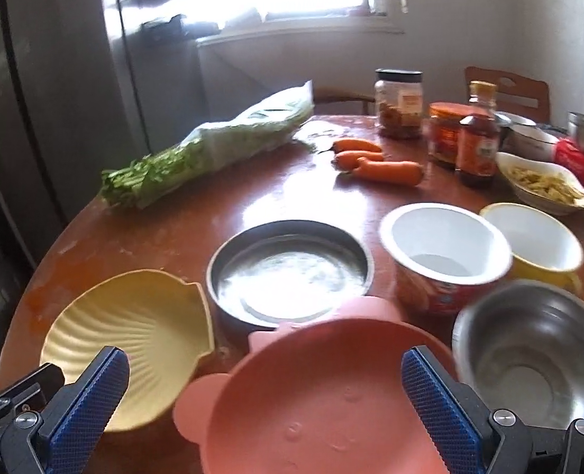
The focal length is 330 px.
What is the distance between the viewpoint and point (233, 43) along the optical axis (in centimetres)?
127.3

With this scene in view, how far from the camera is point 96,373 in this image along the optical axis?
0.08 metres

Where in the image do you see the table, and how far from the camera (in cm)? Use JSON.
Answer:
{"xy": [167, 231], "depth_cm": 37.5}

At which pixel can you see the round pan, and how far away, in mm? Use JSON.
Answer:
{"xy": [289, 273], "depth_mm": 293}

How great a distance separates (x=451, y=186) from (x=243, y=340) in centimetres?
36.2

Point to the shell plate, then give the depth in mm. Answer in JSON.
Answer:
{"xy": [130, 342], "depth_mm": 225}

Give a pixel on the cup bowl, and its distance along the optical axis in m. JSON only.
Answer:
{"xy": [445, 252], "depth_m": 0.281}

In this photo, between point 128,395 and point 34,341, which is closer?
point 128,395

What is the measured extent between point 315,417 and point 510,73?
146.6cm

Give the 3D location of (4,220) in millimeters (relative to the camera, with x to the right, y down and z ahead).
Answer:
(-1426, -110, 1160)

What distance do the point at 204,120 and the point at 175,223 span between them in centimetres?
116.5

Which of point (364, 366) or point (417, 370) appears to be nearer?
point (417, 370)

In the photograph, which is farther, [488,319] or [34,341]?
[34,341]

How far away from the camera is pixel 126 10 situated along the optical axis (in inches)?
29.16

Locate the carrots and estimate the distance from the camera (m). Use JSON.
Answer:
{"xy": [379, 165], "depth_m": 0.431}

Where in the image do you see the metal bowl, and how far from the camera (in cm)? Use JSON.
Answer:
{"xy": [538, 362], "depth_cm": 18.3}

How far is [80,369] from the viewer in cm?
19.7

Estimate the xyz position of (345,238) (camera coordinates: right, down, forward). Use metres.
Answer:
(0.050, 0.001, 0.303)

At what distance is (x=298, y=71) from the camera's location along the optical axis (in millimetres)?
1336

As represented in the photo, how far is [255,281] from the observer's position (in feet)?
0.94

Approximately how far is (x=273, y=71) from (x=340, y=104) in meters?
0.34

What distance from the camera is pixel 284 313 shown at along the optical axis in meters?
0.25

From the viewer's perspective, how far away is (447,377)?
0.279 feet
